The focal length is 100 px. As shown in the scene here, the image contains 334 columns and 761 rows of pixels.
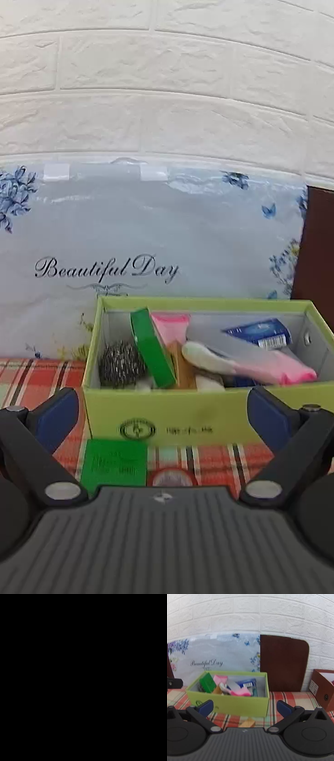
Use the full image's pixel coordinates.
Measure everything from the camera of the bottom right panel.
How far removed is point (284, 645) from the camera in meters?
0.356

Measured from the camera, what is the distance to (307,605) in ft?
0.930

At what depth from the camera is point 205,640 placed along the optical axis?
36.2 centimetres

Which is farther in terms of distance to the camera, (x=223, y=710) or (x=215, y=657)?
(x=215, y=657)

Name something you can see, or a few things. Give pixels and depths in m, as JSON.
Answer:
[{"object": "tan wooden block", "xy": [247, 722], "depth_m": 0.259}]

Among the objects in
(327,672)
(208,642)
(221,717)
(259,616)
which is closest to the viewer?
(221,717)

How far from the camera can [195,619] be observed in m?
0.339

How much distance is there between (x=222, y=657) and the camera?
1.278 ft

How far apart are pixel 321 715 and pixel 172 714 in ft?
0.445

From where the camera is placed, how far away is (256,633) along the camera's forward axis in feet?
1.188

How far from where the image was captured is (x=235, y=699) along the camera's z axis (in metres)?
0.271

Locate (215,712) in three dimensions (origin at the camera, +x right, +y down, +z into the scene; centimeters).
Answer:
(-12.1, 12.5, 31.8)

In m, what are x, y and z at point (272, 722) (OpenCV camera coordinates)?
(0.071, 0.143, 0.289)

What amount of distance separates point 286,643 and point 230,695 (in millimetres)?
283

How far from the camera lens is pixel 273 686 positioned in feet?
1.425

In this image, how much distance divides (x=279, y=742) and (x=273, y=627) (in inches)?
15.36

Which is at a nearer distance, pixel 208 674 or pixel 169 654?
pixel 208 674

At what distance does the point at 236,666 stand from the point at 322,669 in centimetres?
42.1
